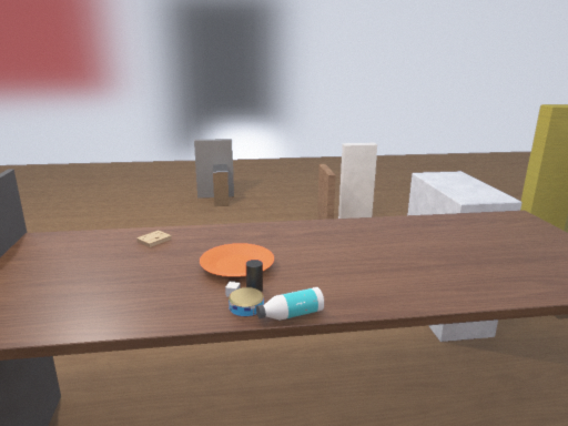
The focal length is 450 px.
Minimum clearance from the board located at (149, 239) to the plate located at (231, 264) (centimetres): 19.4
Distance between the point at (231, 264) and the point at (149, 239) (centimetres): 32.4
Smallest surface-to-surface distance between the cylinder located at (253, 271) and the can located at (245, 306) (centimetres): 2.3
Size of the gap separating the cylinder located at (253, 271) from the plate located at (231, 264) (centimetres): 2.6
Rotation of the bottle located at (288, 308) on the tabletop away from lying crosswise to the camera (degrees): 23
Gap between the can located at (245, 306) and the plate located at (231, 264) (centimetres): 8.4
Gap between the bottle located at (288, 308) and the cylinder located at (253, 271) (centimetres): 9.3
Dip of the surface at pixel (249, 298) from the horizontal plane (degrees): 2
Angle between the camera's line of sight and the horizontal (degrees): 20
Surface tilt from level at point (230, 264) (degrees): 0
